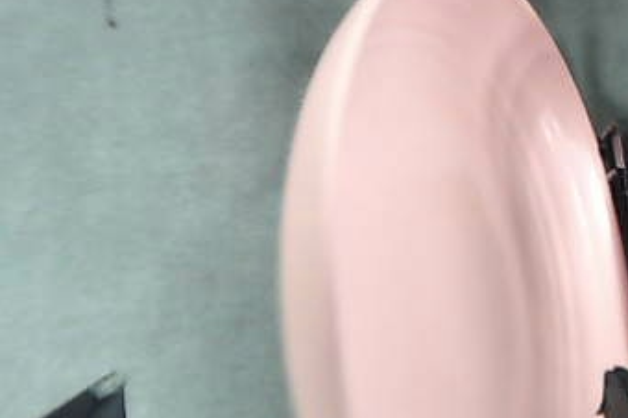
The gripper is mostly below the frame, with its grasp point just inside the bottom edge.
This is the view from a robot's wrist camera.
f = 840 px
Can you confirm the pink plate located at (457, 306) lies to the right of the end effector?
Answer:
yes
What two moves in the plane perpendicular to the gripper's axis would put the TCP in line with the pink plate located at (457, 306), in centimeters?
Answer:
right: 2.6, then down: 4.8
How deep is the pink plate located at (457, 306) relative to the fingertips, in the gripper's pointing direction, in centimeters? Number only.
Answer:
11.9
